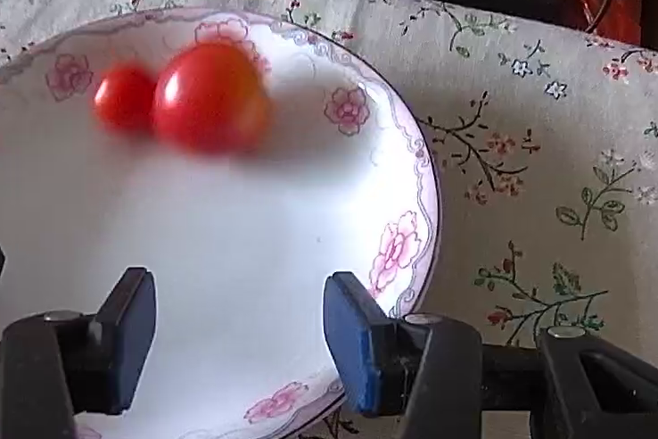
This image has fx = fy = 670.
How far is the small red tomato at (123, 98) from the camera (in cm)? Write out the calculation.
Physical size ≈ 2.8 cm
Edges: (120, 133), (127, 62)
Size in pixels = √((127 - 120)² + (133 - 62)²) = 71 px
Distance from the camera = focal length · physical size / size in pixels = 670 · 2.8 / 71 = 26.4 cm
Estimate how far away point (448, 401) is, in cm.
7.2
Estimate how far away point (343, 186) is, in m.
0.230
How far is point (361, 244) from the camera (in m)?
0.212
